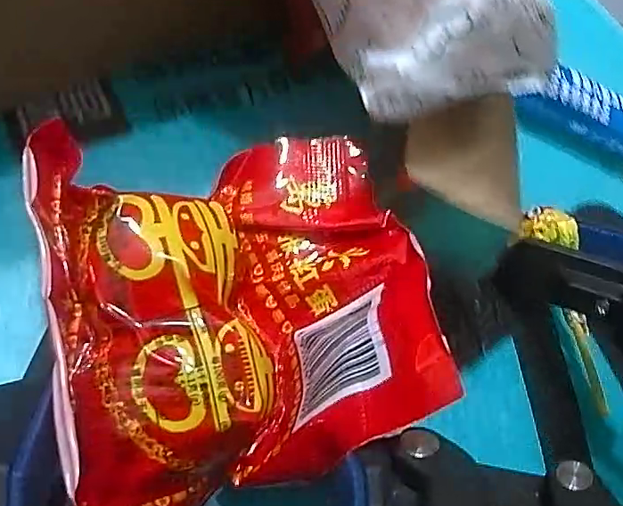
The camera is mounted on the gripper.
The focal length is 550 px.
Prompt: For the surface at (103, 79) and the surface at (270, 427), whose distance to the camera is larger?
Response: the surface at (103, 79)

Prompt: Which object lies further away from the lens, the surface at (202, 487) or the surface at (419, 239)?
Response: the surface at (419, 239)

Prompt: For this image, determine the depth of the surface at (280, 379). Report lengths in inches.
Response: approximately 4 inches

